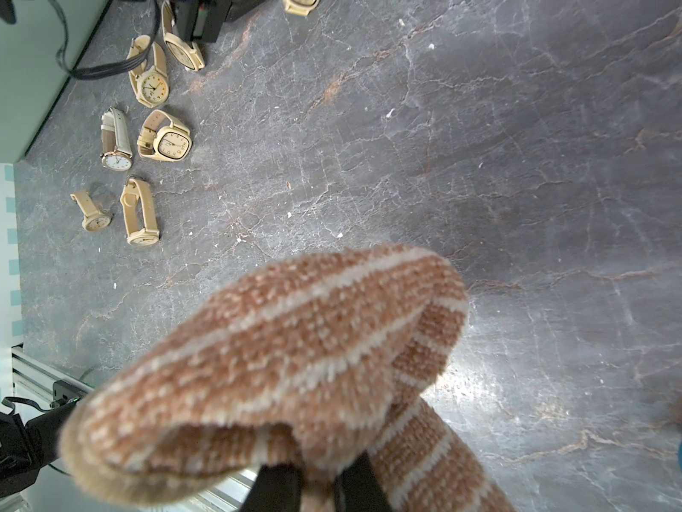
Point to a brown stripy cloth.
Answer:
(287, 346)

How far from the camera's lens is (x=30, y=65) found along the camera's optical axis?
1.129 feet

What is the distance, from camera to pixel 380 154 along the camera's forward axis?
22.6 cm

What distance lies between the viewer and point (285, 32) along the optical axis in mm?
250

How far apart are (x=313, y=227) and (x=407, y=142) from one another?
0.098m

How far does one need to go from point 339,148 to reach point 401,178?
0.189 ft

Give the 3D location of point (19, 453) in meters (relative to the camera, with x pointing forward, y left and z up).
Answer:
(0.306, 0.376, -0.216)

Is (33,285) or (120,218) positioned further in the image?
(33,285)

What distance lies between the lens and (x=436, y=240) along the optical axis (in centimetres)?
21.5

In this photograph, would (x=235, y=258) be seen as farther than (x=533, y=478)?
Yes

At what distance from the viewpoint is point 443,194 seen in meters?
0.211

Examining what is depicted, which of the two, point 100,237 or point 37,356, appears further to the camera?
point 37,356

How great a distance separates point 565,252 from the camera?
7.41 inches

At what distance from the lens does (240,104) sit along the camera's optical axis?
274 mm

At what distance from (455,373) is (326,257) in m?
0.190

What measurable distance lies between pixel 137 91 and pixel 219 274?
0.700ft

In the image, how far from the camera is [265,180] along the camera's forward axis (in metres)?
0.268

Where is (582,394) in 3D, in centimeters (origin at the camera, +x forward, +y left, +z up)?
(19.1, -14.5, -7.8)
